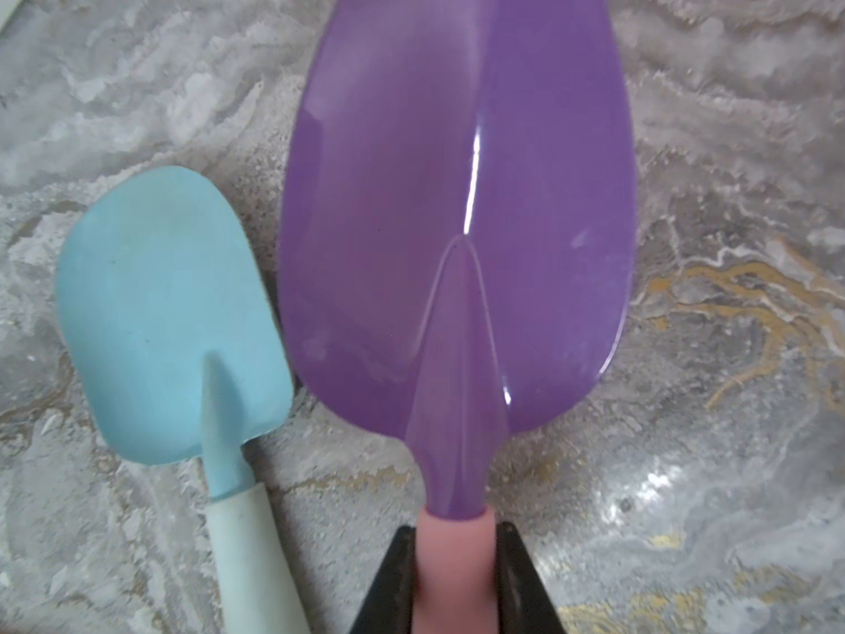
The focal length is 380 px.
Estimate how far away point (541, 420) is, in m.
0.111
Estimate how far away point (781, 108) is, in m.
0.103
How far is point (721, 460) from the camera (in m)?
0.108
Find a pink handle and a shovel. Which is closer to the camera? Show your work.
Pink handle: at (455, 602), depth: about 7.3 cm
Shovel: at (163, 307), depth: about 12.9 cm
Depths: 7.3 < 12.9
Answer: pink handle
